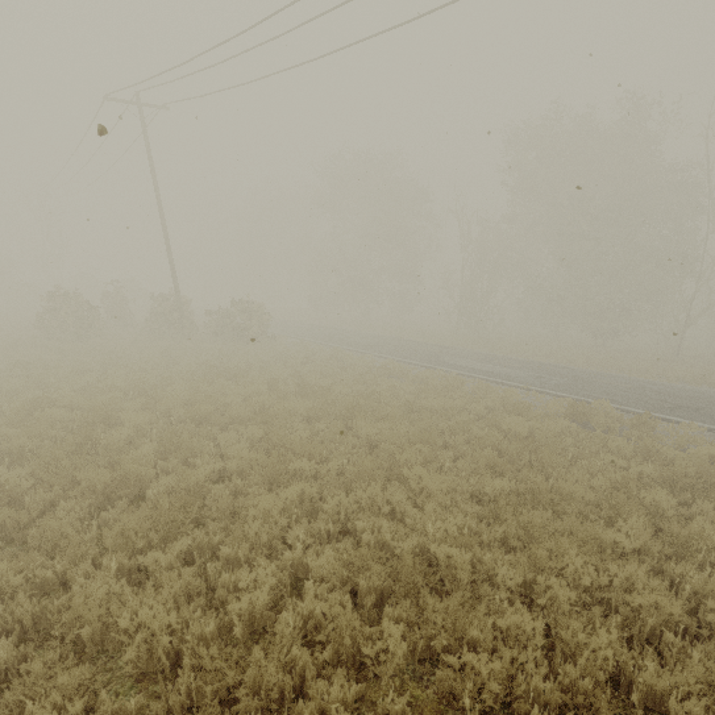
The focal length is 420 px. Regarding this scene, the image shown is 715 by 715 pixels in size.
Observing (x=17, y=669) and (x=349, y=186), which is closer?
(x=17, y=669)

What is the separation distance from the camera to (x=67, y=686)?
3514 mm

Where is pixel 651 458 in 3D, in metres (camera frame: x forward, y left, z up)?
(9.50, -6.93, -2.40)

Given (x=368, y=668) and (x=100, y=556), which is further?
(x=100, y=556)

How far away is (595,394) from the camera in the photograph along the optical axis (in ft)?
50.7

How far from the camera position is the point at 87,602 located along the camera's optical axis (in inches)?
188

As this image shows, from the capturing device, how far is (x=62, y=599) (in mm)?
4676

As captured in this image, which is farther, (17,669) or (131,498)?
(131,498)

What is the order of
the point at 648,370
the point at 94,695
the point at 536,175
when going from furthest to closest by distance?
the point at 536,175, the point at 648,370, the point at 94,695

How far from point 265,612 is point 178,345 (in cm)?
1864

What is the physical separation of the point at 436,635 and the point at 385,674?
63 cm

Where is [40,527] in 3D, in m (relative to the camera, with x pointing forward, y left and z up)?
(5.92, 4.39, -2.37)

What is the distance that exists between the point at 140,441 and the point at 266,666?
656cm

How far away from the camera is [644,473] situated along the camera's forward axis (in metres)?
8.27

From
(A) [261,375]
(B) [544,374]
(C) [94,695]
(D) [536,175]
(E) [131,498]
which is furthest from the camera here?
(D) [536,175]

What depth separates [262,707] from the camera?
3597 mm

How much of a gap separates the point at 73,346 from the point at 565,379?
2180cm

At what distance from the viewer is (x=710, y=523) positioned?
253 inches

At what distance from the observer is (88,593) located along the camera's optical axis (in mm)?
4546

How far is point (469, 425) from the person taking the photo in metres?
10.4

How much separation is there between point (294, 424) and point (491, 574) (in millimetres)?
6283

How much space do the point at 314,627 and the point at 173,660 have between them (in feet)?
4.67
